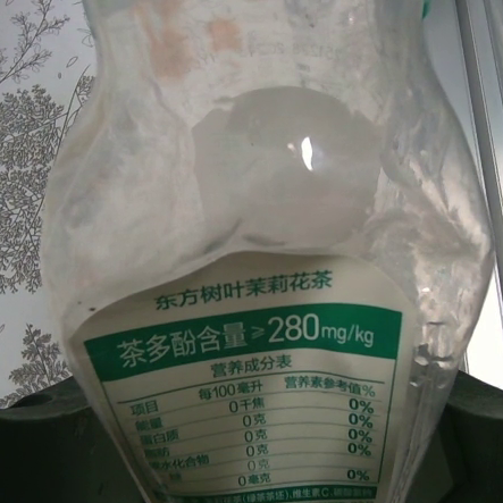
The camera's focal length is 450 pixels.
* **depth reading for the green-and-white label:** 6.5 cm
